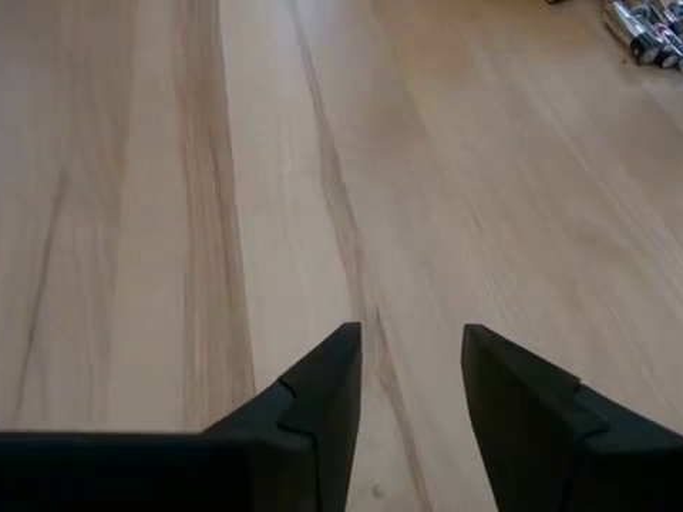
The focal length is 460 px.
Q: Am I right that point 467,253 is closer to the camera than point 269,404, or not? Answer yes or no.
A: no
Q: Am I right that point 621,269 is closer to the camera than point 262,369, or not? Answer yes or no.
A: no
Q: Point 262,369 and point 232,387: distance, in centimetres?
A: 1.1 centimetres
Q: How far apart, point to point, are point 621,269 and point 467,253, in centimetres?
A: 6.2 centimetres
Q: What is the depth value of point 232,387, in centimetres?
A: 14.8 centimetres
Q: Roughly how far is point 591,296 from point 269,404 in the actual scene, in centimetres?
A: 14.8 centimetres
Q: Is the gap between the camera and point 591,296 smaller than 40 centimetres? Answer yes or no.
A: yes
